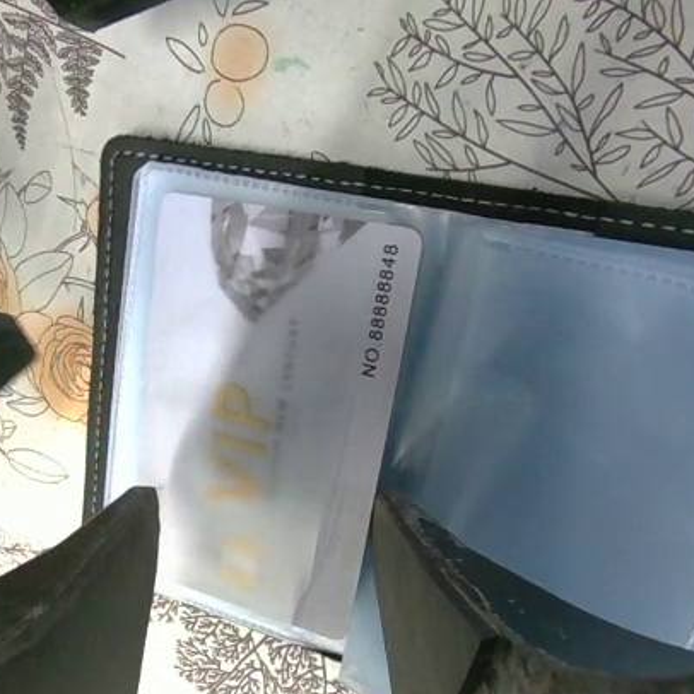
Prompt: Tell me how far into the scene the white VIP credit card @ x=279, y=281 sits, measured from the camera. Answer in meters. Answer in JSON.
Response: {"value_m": 0.14}

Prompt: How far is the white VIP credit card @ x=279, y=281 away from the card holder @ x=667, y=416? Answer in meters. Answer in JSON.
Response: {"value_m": 0.07}

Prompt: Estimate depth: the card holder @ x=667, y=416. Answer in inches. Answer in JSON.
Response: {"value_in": 5}

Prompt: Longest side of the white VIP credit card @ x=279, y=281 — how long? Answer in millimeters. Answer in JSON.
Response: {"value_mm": 89}

